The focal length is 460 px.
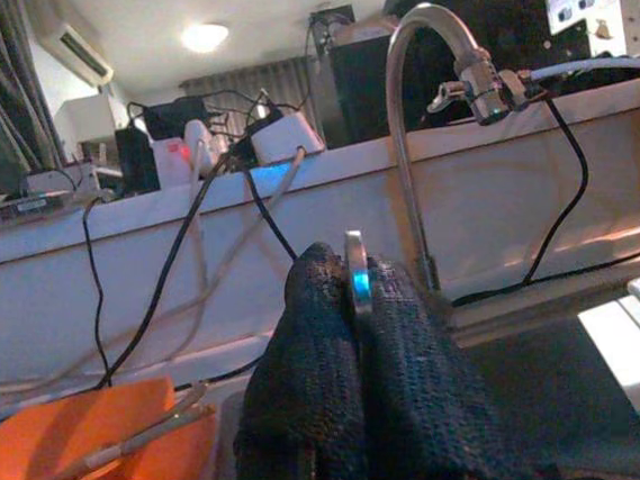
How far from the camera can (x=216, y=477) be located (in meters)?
0.36

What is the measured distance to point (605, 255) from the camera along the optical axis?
0.62 meters

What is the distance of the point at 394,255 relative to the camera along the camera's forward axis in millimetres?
576

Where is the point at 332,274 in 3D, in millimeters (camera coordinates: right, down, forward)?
(2, 7, 85)

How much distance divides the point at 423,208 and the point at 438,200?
0.069 feet

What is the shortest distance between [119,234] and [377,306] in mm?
499

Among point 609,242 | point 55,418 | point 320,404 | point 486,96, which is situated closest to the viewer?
point 320,404

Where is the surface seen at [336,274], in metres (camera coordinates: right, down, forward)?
(0.003, 0.007, 0.086)

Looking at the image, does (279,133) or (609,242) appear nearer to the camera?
(279,133)

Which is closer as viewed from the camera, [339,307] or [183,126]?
[339,307]

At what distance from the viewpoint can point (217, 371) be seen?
543 millimetres

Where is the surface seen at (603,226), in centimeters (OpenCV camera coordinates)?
(38.5, -1.8, 62.4)

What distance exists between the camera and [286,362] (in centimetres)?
6.4

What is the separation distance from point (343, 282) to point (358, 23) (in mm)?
674

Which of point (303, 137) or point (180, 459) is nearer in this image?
point (180, 459)

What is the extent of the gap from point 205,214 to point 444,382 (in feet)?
1.63

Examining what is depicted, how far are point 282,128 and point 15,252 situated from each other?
1.075 ft

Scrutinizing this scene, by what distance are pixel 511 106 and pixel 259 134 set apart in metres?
0.28

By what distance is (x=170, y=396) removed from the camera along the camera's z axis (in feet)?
1.29

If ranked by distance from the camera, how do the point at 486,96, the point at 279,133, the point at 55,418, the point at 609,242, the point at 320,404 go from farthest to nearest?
the point at 609,242
the point at 279,133
the point at 55,418
the point at 486,96
the point at 320,404

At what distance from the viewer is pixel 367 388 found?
0.219 feet

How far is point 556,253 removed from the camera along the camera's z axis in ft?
2.02

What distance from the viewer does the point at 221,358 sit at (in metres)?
0.55
